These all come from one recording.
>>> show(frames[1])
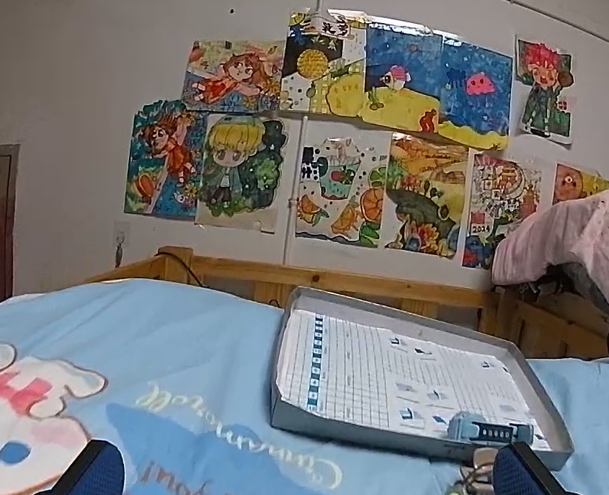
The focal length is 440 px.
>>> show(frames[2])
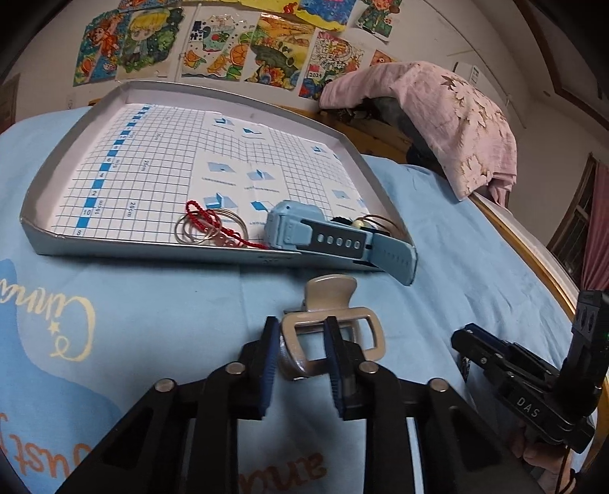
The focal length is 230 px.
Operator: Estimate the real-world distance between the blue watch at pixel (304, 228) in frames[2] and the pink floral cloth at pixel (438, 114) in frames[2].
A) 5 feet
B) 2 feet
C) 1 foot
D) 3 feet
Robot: B
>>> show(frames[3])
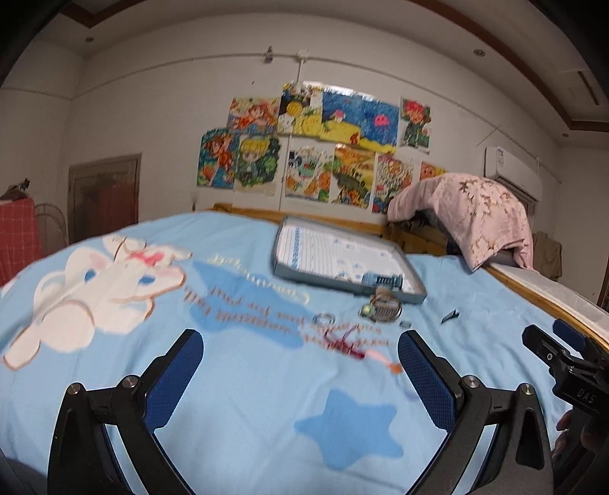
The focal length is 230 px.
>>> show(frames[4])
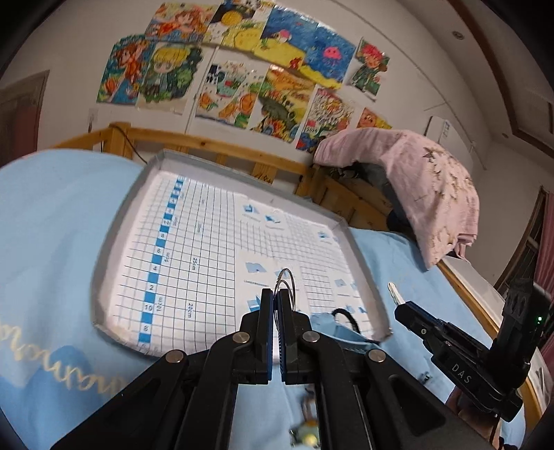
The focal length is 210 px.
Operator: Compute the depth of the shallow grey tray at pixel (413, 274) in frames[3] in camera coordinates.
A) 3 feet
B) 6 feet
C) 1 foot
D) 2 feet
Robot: D
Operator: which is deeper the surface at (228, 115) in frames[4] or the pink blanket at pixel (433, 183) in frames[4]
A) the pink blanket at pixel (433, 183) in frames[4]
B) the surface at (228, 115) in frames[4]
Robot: B
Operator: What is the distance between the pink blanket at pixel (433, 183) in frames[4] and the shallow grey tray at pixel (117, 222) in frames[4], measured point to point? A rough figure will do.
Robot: 2 feet.
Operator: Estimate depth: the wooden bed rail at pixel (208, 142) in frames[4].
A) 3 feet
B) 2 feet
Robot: A
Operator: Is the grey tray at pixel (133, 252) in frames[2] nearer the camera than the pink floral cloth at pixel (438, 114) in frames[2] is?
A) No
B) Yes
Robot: B
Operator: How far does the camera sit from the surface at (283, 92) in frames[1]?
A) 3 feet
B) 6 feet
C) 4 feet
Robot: C
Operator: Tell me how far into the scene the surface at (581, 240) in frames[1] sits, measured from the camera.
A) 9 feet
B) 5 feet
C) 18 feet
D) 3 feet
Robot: D
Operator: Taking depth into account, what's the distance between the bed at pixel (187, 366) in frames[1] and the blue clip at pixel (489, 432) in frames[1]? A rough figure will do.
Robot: 1 foot.
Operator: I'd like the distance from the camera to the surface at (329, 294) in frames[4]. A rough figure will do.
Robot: 1 foot.
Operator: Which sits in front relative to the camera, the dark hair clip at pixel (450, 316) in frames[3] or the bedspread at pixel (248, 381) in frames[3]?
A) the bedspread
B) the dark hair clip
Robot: A
